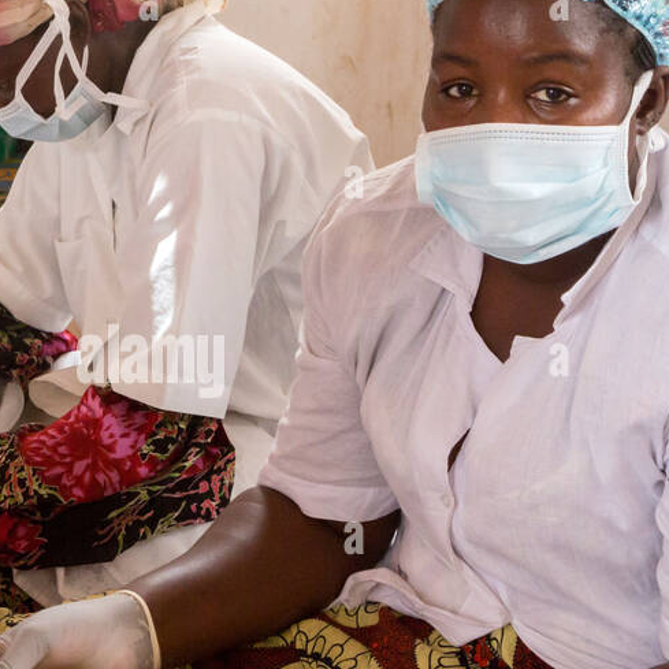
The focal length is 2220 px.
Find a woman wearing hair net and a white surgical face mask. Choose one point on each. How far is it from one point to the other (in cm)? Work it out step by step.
Woman wearing hair net: at (565, 489), depth ≈ 174.3 cm
White surgical face mask: at (530, 184), depth ≈ 168.2 cm
Difference across the image ≈ 23.7 cm
Depth difference = 174.3 − 168.2 = 6.1 cm
Distance = √(difference across the image² + depth difference²) = √(23.7² + 6.1²) = 24.5 cm
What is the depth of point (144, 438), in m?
2.205
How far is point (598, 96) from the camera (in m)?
1.694
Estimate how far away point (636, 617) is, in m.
1.753
